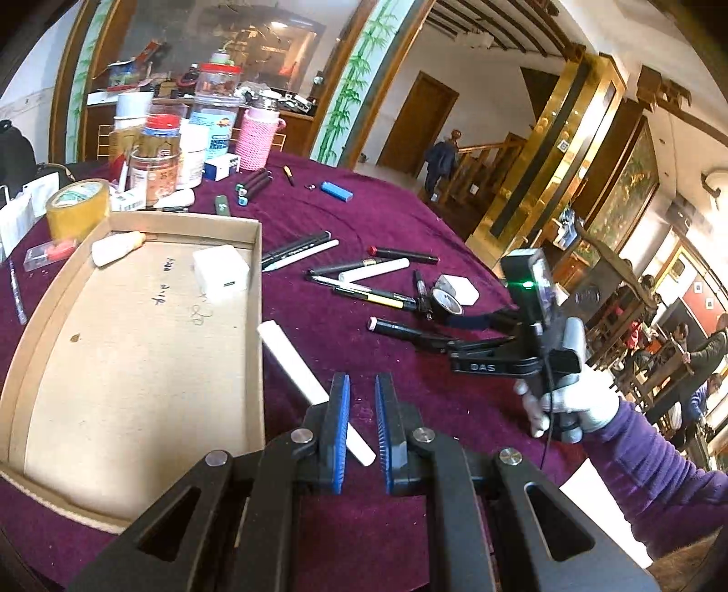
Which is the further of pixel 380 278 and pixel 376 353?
pixel 380 278

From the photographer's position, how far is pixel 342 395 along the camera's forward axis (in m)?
0.10

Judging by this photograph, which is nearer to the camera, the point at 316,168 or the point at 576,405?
the point at 576,405

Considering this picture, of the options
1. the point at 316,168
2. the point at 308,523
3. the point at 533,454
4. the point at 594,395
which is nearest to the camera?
the point at 308,523

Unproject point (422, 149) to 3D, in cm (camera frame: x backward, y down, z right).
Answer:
(-465.8, -299.0, 113.5)

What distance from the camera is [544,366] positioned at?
0.674 ft

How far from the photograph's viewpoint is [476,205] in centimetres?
323.8

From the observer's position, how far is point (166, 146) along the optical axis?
0.880 ft

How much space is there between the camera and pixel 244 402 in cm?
18.5

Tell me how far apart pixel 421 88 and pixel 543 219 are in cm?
364.4

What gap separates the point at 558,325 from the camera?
0.21 m

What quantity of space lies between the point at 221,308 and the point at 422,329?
9.29 inches

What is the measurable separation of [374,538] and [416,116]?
5.48 meters

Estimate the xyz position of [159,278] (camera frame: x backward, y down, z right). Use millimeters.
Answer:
(-229, -28, -207)

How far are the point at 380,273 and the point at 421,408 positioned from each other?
0.21 meters

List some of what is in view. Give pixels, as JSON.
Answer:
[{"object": "white stick", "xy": [314, 387]}]

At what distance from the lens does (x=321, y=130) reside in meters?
1.27

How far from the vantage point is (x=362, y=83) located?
3.686 feet
